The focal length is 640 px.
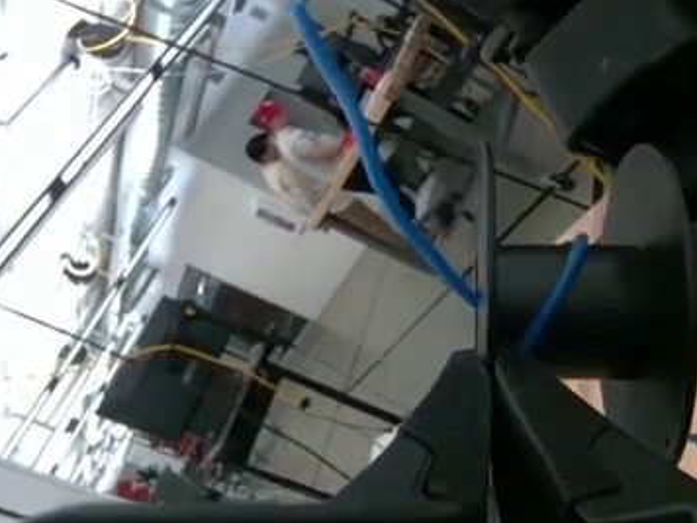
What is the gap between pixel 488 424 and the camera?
0.07 metres

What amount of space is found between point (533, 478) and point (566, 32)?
17.5cm

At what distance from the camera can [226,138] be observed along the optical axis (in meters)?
4.72

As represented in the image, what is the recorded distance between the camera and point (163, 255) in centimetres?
518.1

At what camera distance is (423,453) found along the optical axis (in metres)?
0.07

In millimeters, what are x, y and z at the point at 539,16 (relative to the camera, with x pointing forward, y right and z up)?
(228, 71, 91)

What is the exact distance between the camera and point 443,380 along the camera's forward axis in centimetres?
8.4

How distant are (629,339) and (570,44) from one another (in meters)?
0.11

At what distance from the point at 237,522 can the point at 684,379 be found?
0.383 feet

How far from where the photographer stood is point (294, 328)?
525.0 cm

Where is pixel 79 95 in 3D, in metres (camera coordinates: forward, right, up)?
(4.324, -1.704, 1.067)

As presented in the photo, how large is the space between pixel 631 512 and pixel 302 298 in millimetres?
5109

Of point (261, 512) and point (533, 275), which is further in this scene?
point (533, 275)

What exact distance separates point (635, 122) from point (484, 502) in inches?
6.65

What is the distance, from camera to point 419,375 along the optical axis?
11.732 feet

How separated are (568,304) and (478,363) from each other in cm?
6.0

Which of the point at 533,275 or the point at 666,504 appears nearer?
the point at 666,504

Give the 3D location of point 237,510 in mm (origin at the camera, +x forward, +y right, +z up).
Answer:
(36, -6, -14)

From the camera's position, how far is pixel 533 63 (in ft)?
0.70

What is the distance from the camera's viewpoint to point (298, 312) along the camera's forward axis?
520.9 cm
